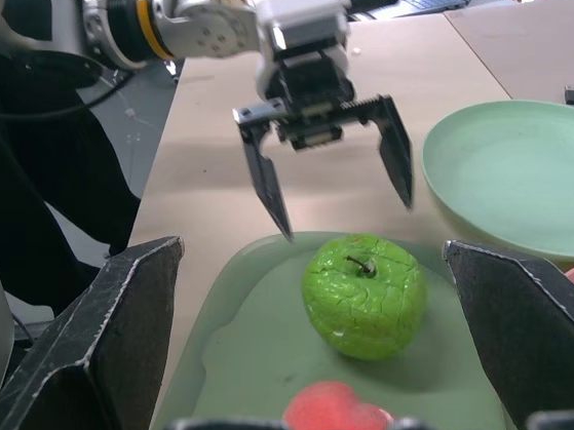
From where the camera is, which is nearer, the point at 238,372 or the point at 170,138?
the point at 238,372

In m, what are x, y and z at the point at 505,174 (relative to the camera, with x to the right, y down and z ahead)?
(0.197, -0.036, 0.363)

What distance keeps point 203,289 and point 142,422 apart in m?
0.231

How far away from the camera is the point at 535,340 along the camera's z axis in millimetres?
70

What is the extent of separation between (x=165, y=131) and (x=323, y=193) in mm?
207

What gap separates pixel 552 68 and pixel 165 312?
577 mm

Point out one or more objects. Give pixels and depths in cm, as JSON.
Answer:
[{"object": "apple", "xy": [364, 294], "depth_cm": 22.3}]

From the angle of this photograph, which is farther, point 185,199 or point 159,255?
point 185,199

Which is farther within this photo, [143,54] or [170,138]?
[170,138]

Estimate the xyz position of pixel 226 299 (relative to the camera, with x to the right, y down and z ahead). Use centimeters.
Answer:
(-4.3, 5.9, 28.7)

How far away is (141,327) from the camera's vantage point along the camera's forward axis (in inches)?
2.88

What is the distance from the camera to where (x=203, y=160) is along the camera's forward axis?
0.411 metres

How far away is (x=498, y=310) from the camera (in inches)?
3.14

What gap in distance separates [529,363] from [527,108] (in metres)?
0.408

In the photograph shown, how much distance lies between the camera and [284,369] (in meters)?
0.252

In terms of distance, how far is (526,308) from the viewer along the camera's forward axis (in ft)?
0.236

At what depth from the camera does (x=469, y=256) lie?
9.0 cm

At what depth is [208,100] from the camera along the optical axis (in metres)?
0.495
